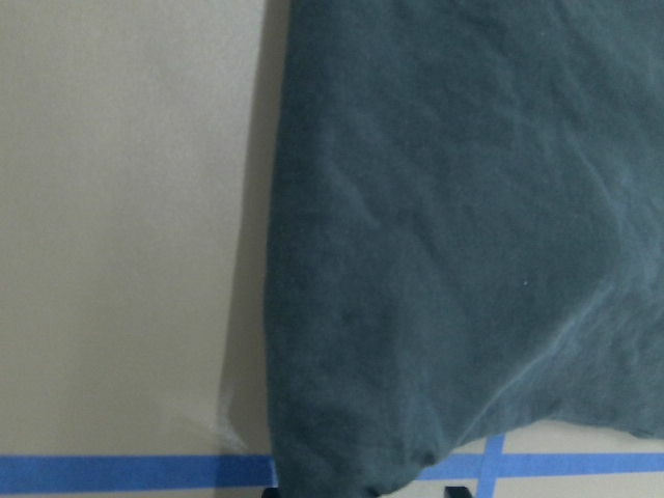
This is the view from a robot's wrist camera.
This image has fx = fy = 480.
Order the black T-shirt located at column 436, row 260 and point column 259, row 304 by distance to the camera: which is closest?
Point column 259, row 304.
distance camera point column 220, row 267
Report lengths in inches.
5.4 in.
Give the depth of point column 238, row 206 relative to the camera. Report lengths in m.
0.138 m.
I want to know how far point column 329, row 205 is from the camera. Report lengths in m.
0.146 m.
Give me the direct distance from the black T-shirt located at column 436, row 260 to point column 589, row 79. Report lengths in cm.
10.3 cm.
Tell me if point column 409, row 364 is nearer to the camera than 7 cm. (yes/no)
No.
